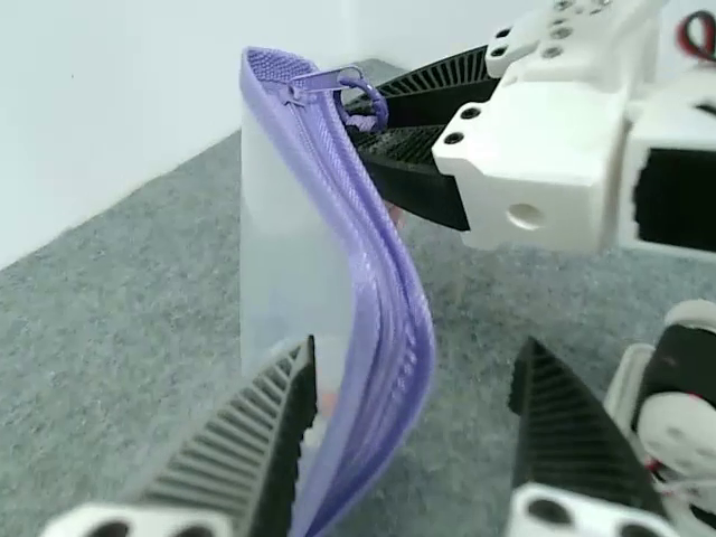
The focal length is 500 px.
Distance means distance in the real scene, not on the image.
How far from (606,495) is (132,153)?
550 millimetres

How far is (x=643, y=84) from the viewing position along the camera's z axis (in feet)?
0.436

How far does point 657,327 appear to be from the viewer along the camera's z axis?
346mm

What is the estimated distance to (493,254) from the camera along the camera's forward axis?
419 mm

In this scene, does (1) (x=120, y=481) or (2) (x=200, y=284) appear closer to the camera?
(1) (x=120, y=481)

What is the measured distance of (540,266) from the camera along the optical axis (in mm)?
402

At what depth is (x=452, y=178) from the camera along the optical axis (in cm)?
13.9

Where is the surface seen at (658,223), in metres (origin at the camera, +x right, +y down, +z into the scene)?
(0.072, -0.011, 0.122)

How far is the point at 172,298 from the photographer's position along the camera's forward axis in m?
0.411

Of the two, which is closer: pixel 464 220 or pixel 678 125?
pixel 678 125

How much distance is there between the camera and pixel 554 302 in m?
0.372

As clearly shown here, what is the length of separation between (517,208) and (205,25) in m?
0.526

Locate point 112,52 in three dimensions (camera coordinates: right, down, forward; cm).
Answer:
(-23.0, -20.4, 47.8)

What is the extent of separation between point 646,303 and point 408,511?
0.227 metres

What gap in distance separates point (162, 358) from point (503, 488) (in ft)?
0.795

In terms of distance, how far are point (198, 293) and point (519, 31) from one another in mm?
322

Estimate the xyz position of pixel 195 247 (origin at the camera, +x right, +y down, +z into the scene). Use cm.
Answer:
(-14.6, -1.9, 46.0)

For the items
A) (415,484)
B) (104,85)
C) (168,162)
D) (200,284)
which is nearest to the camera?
(415,484)

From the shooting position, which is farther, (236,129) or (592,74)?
(236,129)

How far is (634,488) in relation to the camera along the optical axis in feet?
0.255

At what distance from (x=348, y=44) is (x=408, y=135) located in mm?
652

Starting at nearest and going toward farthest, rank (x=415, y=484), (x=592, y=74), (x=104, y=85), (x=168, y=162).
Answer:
(x=592, y=74)
(x=415, y=484)
(x=104, y=85)
(x=168, y=162)

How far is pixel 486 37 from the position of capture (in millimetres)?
645
